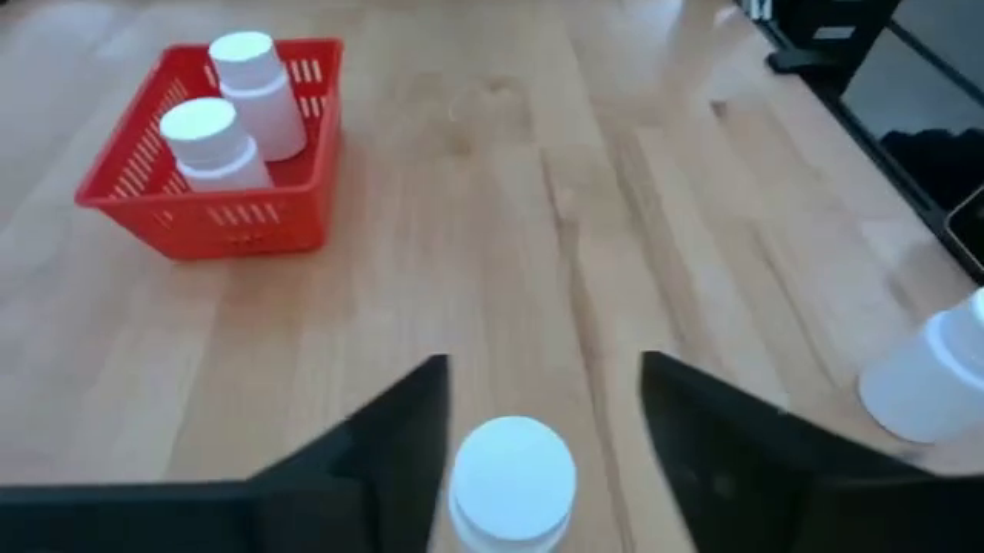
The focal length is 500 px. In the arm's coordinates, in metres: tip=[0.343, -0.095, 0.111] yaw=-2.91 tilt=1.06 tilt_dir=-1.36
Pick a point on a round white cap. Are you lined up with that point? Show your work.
Round white cap: pixel (512, 480)
Going straight down, the gripper lands at: (522, 453)
Gap right in the image ≈ -0.003 m
Gap up in the image ≈ -0.008 m
Image right, in the arm's axes = (cos(yaw), sin(yaw)) = (cos(-2.91), sin(-2.91)) = (-0.973, -0.230)
Image up, in the arm's axes = (-sin(yaw), cos(yaw)) = (0.230, -0.973)
Move = gap right × image right + gap up × image up = -0.003 × (-0.973, -0.230) + (-0.008) × (0.230, -0.973) = (0.001, 0.008) m
Target = tip + move = (0.343, -0.095) + (0.001, 0.008) = (0.344, -0.087) m
Distance to move = √(0.001² + 0.008²) = 0.008 m
Lined up (within 0.02 m)? 0.008 < 0.02, so yes
